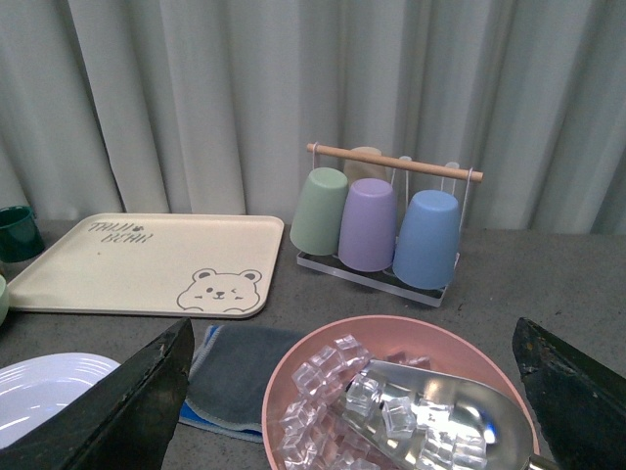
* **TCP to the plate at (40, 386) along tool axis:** 19.6 cm
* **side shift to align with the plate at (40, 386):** 29.5 cm to the left
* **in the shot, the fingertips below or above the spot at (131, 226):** below
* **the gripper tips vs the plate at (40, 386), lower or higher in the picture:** higher
